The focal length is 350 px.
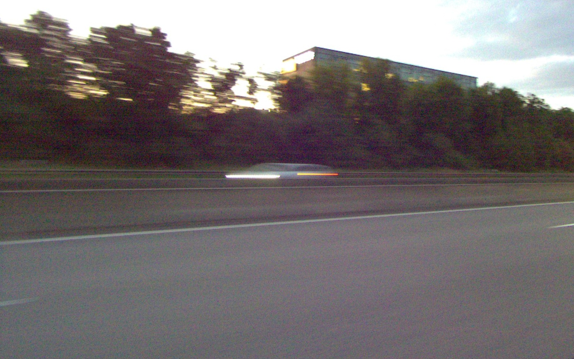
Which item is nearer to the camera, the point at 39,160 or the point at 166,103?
the point at 39,160

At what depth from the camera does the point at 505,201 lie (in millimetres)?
14806

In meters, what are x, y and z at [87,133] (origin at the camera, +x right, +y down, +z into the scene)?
(-17.22, -3.85, 31.86)

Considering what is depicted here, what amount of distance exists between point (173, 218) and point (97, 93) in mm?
32606

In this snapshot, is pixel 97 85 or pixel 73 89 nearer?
pixel 73 89

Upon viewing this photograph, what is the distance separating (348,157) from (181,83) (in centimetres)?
2045

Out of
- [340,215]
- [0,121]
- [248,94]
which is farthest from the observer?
[248,94]

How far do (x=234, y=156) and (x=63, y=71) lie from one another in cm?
1575

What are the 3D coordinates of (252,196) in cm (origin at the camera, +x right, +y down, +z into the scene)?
(-91, 44, 964)

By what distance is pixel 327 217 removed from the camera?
33.6 feet

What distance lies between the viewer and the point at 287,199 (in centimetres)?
1014

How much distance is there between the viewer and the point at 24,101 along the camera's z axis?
2898 centimetres

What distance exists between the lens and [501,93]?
60382 millimetres

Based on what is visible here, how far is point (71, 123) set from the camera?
113 ft

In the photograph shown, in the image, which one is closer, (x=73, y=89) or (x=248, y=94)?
(x=73, y=89)

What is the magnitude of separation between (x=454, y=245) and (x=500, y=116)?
6067 centimetres

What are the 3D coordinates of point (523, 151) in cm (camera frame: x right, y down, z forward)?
(3973, -445, 5670)

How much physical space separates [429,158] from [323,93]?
18.0 m

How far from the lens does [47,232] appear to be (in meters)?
7.49

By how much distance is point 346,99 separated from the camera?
156 ft

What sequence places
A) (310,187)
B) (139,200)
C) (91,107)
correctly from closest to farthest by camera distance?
1. (139,200)
2. (310,187)
3. (91,107)

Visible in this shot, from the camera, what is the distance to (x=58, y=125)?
30352 mm

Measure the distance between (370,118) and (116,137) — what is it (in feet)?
99.5
